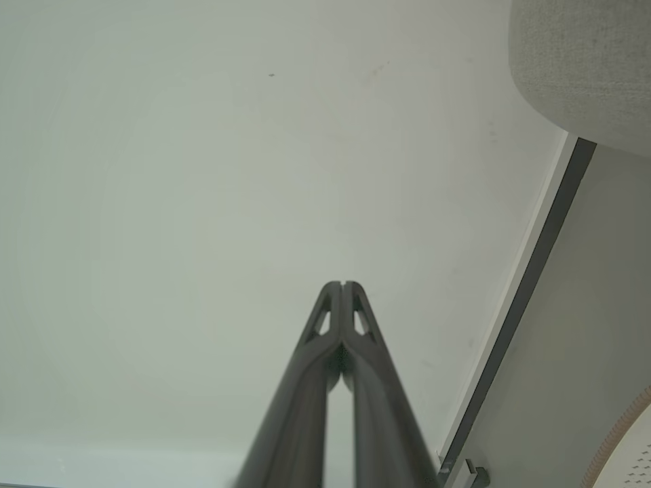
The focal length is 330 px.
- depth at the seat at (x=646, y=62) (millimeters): 176
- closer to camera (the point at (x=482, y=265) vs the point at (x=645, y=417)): point at (x=645, y=417)
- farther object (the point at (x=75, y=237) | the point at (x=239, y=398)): point at (x=239, y=398)
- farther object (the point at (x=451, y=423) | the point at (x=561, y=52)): point at (x=451, y=423)
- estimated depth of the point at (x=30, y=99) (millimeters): 575
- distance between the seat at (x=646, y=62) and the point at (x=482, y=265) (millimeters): 571
